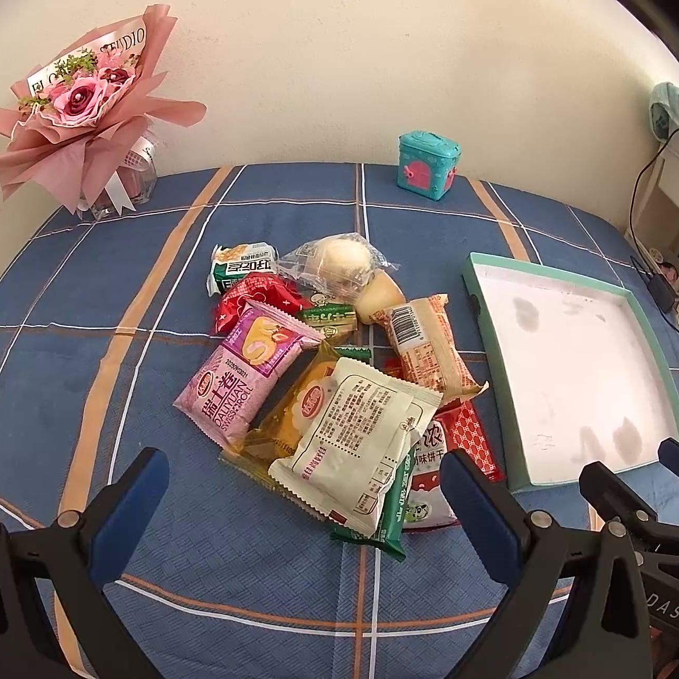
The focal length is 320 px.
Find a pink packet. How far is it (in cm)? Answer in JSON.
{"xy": [223, 397], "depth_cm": 20.5}
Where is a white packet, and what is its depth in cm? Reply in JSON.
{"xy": [345, 460], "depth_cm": 15.3}
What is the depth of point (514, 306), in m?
0.276
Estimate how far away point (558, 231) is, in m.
0.361
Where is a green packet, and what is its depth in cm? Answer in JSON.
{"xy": [386, 538], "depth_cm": 14.6}
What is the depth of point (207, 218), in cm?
38.0
